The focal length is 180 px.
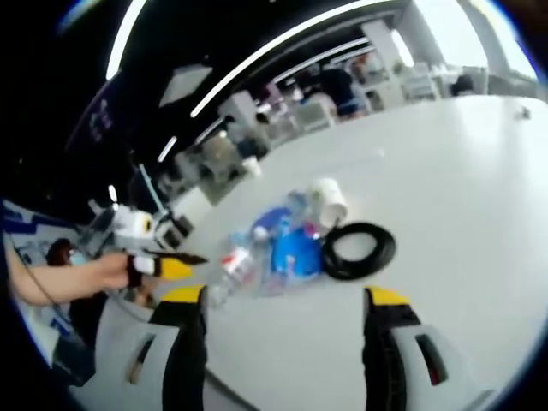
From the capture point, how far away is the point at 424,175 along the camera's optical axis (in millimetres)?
288

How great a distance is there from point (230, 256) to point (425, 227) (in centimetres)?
33.4

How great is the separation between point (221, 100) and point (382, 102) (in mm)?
3935

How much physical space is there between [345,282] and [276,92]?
142.93 inches

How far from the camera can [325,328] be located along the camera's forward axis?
0.183 meters

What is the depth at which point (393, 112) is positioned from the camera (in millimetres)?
689

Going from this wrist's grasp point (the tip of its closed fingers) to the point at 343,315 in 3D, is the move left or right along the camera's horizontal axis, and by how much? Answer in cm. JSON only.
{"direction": "right", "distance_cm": 6.4}

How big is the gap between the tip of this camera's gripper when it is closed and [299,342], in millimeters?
125

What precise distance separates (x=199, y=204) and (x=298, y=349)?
2.216 m

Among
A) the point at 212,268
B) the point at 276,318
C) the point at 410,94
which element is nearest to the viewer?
the point at 276,318

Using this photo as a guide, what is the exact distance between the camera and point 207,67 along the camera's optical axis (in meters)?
2.364

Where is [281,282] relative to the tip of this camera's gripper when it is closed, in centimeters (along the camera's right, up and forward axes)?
(-1.3, -5.4, 12.8)

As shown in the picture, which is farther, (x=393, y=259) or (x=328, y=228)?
(x=328, y=228)

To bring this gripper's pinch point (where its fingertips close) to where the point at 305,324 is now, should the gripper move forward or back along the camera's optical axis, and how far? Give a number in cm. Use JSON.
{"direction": "forward", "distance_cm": 7.3}

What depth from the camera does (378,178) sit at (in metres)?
0.367

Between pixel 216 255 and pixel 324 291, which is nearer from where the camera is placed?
pixel 324 291

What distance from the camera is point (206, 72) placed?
2.469 m

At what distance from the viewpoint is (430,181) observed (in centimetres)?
26.5

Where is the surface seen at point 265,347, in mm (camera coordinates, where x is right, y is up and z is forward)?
(-23, -188, 194)

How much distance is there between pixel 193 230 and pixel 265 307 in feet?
2.034

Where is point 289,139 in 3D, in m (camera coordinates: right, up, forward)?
(0.124, 1.209, 2.985)

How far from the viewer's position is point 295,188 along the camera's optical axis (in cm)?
54.2

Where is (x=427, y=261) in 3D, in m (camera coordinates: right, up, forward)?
(0.187, -0.068, 0.172)

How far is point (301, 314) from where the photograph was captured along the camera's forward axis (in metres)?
0.216

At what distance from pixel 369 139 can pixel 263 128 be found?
2555mm

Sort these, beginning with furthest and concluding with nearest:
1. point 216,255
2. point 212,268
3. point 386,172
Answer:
point 216,255 → point 212,268 → point 386,172

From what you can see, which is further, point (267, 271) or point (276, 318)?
point (267, 271)
